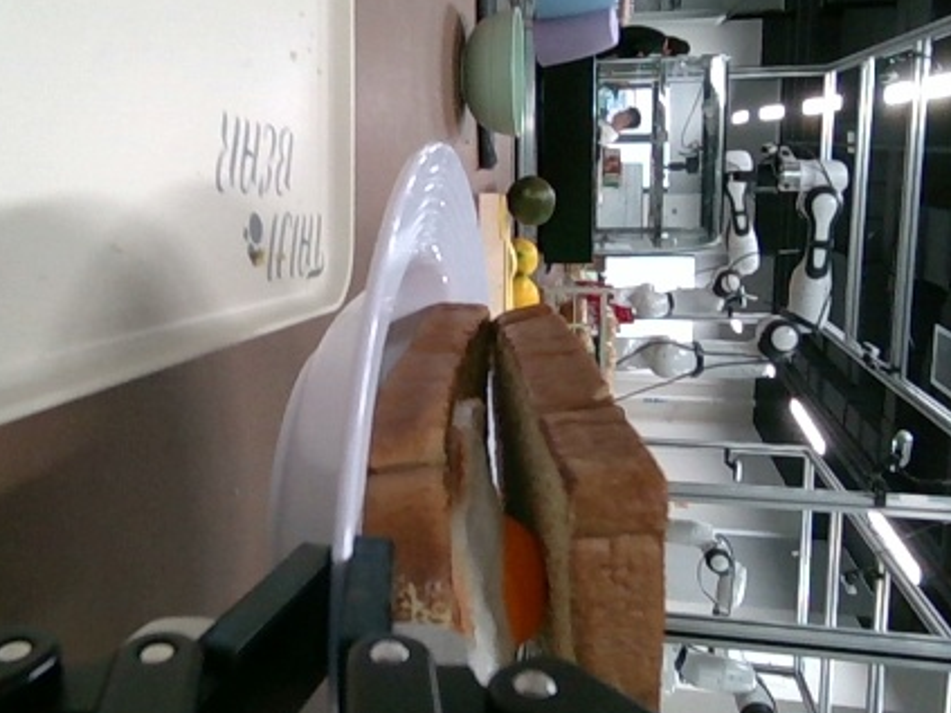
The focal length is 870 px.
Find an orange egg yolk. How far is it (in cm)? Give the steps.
Location: (527, 592)
Edge pixels: (526, 527), (526, 639)
Apparent size = 639 - 527 = 112 px
Actual size ≈ 2.5 cm
Depth = focal length * actual size / apparent size = 870 * 2.5 / 112 = 19.4 cm
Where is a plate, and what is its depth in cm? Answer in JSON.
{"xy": [7, 7], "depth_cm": 20.6}
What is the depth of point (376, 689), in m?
0.11
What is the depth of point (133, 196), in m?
0.26
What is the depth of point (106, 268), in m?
0.25
